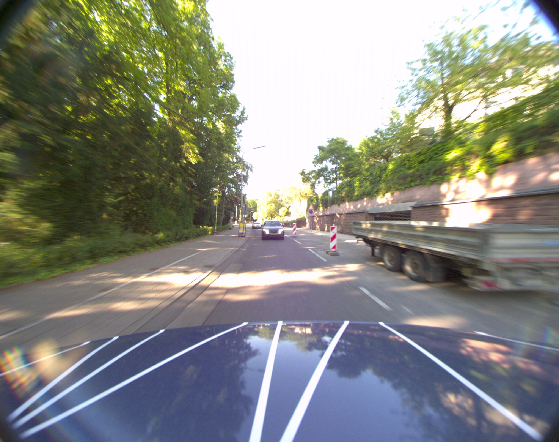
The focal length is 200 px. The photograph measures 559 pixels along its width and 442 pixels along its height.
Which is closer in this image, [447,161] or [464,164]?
[464,164]

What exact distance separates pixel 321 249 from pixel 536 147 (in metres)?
8.62

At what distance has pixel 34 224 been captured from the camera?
4.91m

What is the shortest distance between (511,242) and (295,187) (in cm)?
6780

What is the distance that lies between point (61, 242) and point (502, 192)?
15256mm

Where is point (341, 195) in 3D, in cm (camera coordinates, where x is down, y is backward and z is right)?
(-324, -2319, 724)

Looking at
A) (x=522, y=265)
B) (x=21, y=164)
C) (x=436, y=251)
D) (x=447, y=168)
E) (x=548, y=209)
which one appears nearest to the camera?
(x=522, y=265)

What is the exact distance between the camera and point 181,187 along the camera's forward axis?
11.6 meters

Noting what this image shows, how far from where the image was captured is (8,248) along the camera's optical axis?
15.1 ft

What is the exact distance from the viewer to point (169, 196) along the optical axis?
10.5m

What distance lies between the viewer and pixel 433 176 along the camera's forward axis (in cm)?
1077

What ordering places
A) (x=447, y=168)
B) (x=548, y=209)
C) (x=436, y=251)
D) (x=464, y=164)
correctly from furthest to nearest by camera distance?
1. (x=447, y=168)
2. (x=464, y=164)
3. (x=548, y=209)
4. (x=436, y=251)

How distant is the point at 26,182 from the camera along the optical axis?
15.9 ft

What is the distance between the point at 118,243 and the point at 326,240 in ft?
43.1

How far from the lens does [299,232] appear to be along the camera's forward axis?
2732 cm

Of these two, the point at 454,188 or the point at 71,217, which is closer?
the point at 71,217

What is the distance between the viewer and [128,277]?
5.38m

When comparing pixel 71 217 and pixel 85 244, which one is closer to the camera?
pixel 71 217

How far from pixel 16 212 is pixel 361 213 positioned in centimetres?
1882

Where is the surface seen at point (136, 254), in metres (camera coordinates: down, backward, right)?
(1.24, -7.88, -5.78)

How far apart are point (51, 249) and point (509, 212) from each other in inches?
569

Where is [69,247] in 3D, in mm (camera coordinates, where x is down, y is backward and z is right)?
(653, -5354, -5750)

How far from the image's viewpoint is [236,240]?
51.7 feet
